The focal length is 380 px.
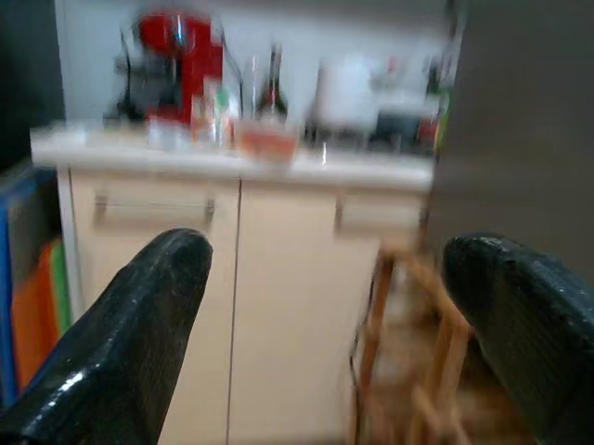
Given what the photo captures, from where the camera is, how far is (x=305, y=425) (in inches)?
35.98

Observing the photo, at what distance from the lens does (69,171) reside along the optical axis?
63.0 centimetres

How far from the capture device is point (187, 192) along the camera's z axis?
0.68 meters

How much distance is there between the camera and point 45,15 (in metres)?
0.91

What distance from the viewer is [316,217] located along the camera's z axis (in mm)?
742

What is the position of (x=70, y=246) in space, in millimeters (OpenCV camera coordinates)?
(-404, 49, 672)

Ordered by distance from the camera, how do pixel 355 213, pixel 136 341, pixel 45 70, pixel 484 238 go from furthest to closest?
pixel 45 70
pixel 355 213
pixel 484 238
pixel 136 341

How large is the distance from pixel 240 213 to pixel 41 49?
667 millimetres

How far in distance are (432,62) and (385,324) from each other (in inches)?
35.91

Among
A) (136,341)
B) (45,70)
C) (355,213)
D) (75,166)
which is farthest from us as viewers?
(45,70)

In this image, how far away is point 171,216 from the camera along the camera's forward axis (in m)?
0.69

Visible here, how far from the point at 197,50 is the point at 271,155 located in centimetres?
43.6

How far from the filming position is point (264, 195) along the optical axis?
0.71m

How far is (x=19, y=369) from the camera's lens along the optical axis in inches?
24.34

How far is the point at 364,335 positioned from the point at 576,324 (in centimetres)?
82.8

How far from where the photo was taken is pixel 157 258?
78 millimetres

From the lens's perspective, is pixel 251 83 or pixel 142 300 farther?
pixel 251 83

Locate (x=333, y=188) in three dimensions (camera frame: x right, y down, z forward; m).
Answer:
(0.076, -0.059, 0.729)

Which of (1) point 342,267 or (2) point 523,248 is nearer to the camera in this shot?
(2) point 523,248

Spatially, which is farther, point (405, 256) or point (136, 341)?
point (405, 256)

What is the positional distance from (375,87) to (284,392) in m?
0.80

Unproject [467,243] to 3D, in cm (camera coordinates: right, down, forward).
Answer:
(4.3, 0.6, 9.2)

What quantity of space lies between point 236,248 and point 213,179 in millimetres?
145
